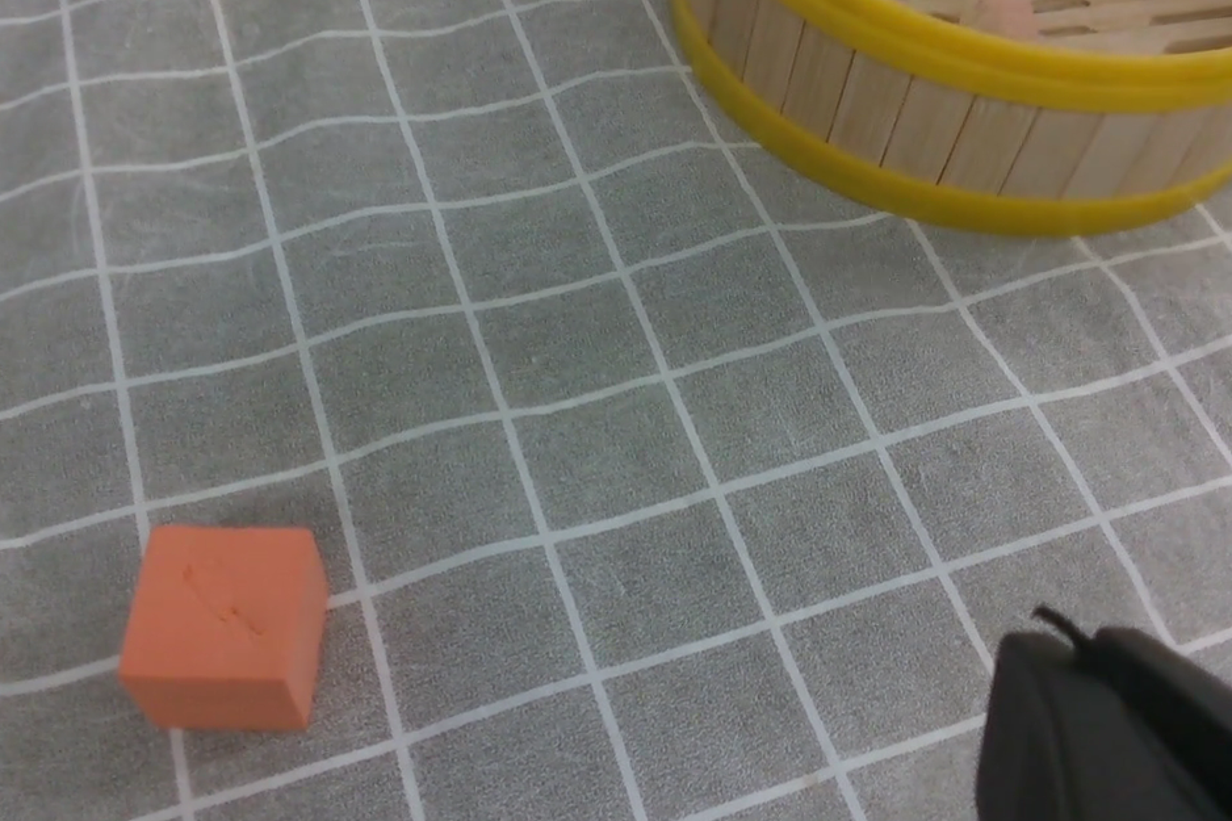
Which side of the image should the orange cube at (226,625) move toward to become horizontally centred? right
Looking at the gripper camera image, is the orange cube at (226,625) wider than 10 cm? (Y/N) N.
